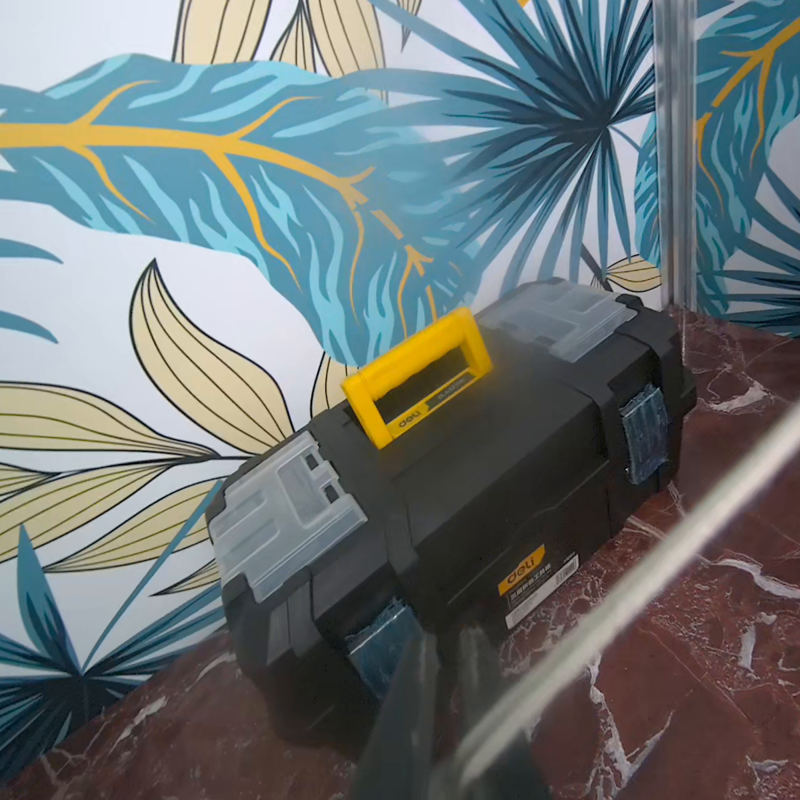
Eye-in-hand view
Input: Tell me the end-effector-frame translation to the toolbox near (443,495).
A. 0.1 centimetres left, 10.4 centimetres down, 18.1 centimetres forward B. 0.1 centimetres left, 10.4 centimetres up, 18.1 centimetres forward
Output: A. 0.1 centimetres left, 10.4 centimetres down, 18.1 centimetres forward
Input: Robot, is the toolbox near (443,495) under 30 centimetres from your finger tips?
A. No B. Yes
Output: B. Yes
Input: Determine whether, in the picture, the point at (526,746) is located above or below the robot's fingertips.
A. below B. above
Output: A. below
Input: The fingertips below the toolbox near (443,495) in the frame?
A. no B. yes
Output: B. yes
